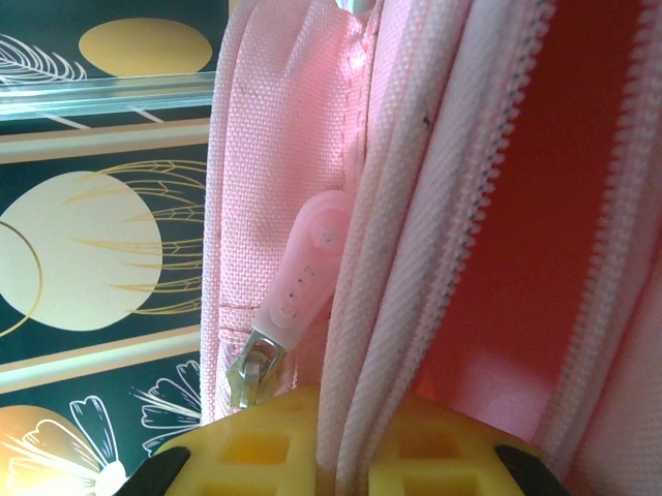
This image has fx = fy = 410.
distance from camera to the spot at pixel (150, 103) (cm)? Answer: Maybe 67.9 centimetres.
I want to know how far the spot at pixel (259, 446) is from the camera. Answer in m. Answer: Estimated at 0.071 metres.
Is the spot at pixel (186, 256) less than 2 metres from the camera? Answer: Yes
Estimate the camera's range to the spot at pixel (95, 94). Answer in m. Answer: Somewhere near 0.649 metres.
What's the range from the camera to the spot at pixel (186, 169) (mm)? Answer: 699 millimetres from the camera.
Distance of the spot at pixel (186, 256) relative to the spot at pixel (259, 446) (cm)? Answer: The distance is about 66.1 centimetres.
